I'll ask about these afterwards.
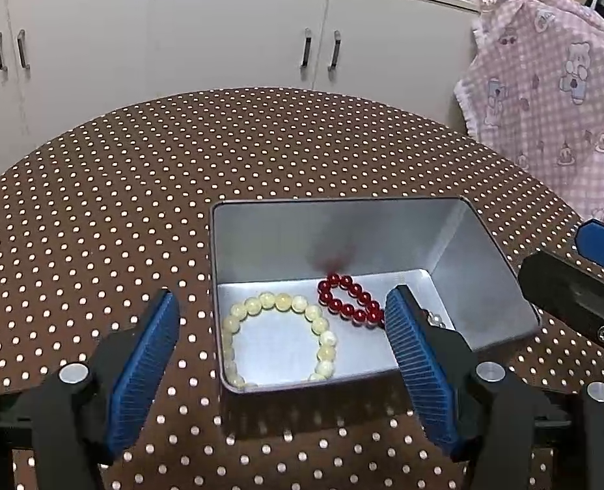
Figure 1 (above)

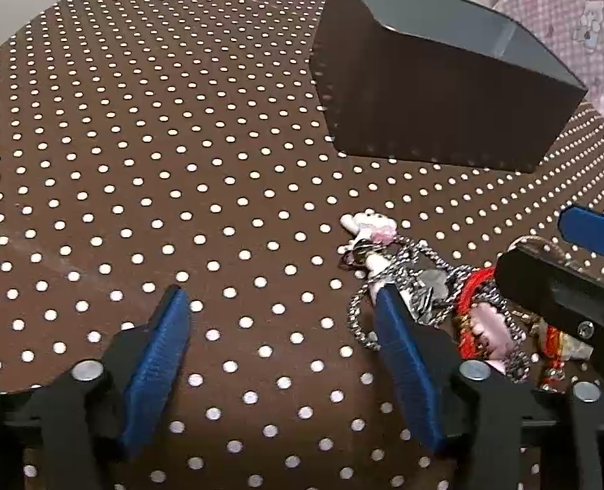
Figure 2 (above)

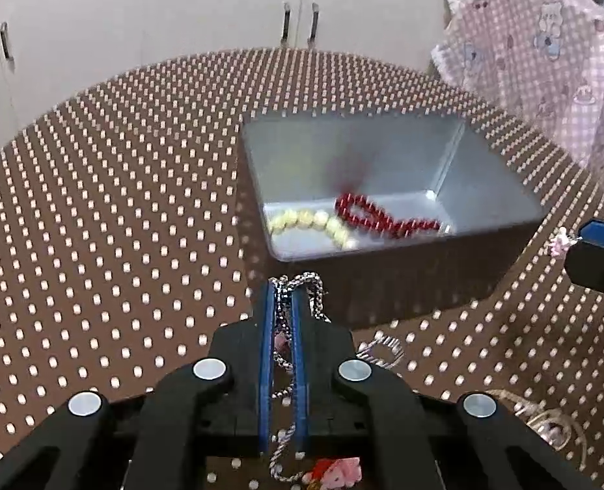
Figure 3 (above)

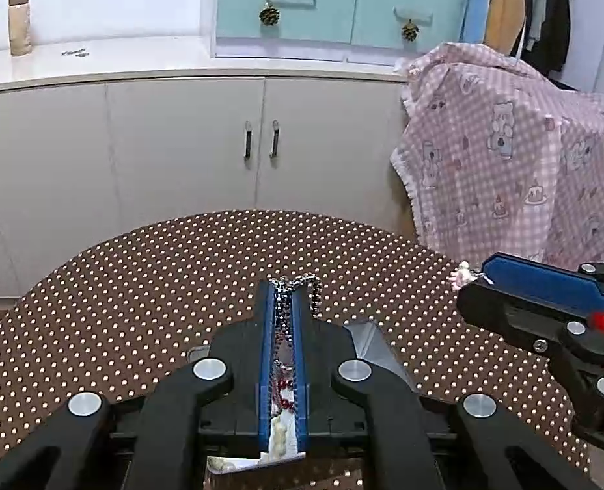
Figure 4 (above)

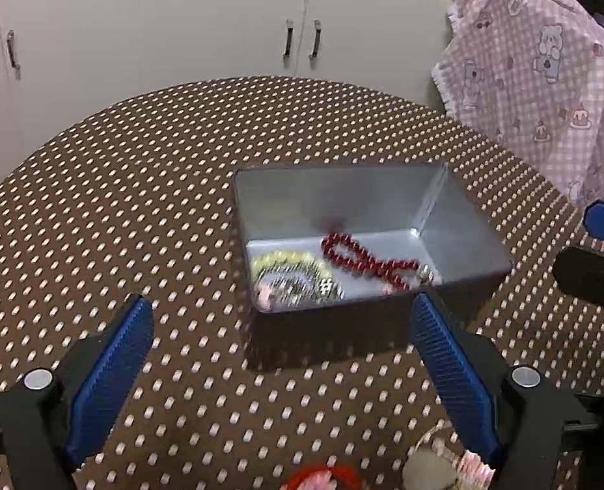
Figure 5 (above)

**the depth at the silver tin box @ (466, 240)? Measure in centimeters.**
23.7 cm

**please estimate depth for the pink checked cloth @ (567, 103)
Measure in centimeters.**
67.4 cm

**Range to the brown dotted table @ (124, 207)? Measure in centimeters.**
27.0 cm

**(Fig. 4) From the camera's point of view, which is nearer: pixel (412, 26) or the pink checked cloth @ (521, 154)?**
the pink checked cloth @ (521, 154)

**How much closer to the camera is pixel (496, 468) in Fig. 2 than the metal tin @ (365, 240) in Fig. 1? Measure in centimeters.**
16.8 cm

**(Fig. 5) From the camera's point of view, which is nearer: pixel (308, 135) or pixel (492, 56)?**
pixel (308, 135)

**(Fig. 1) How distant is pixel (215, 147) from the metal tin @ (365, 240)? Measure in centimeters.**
16.5 cm

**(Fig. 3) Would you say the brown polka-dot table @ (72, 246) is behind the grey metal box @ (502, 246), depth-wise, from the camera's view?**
yes

